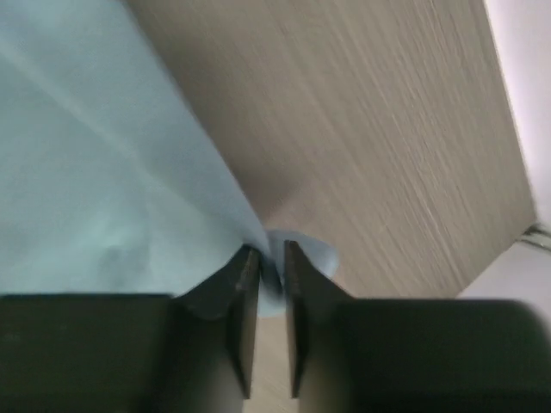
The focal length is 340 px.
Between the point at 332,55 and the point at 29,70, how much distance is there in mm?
204

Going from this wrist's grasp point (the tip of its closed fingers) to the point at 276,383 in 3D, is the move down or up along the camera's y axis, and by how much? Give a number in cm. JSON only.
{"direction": "down", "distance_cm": 16.8}

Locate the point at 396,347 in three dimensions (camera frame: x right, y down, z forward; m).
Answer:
(0.011, 0.013, 0.032)

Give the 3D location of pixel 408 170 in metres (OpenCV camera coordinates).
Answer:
(0.130, -0.035, 0.332)

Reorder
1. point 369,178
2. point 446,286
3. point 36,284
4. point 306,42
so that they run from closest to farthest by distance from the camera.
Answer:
point 36,284, point 306,42, point 369,178, point 446,286

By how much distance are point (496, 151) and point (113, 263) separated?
39.5 centimetres

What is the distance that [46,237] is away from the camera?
0.18 metres

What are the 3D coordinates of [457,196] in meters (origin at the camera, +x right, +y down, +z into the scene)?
(0.199, -0.011, 0.370)

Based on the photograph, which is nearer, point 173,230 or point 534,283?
point 173,230

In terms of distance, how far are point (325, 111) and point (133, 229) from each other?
6.86 inches

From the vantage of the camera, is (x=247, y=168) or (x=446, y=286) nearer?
(x=247, y=168)

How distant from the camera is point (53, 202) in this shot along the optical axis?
176 millimetres

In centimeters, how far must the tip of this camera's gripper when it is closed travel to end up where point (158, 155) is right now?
8.7

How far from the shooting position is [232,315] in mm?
69

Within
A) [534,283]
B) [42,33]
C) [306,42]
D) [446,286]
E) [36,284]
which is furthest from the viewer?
[534,283]

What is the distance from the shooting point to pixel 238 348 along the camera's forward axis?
0.07 metres

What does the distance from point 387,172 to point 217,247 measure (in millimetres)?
188

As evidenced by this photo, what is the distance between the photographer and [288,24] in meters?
0.25

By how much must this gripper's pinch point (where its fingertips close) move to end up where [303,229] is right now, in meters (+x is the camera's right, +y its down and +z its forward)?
(0.027, 0.003, 0.157)

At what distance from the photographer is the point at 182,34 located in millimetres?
224

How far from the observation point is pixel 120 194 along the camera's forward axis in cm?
19.0

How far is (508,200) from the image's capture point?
0.41m

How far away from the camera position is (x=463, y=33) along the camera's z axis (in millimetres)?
308

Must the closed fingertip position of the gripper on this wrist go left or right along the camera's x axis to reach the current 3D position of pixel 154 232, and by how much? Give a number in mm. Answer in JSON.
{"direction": "left", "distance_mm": 71}

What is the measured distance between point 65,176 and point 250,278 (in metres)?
0.13

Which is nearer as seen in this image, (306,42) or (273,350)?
(306,42)

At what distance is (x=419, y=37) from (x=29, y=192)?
31.3 cm
